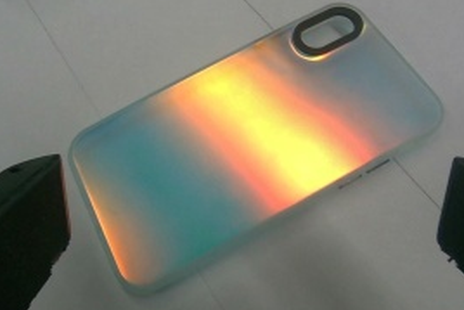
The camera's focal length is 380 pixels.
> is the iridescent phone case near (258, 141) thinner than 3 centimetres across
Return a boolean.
false
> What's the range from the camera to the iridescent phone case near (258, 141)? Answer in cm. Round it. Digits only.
16
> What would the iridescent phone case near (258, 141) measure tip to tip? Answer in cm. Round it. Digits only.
15
